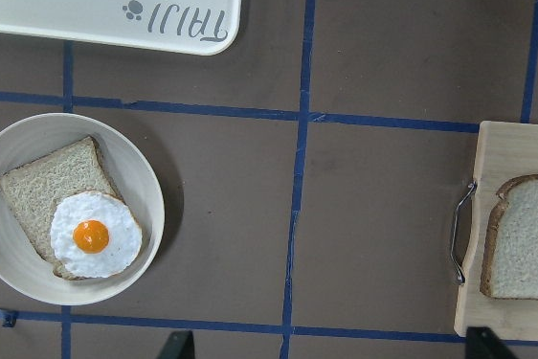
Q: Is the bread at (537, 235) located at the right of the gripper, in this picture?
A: Yes.
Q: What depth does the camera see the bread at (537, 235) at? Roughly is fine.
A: Roughly 0.47m.
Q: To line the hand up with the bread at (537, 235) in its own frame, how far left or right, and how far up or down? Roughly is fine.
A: Right 0.24m and down 0.04m.
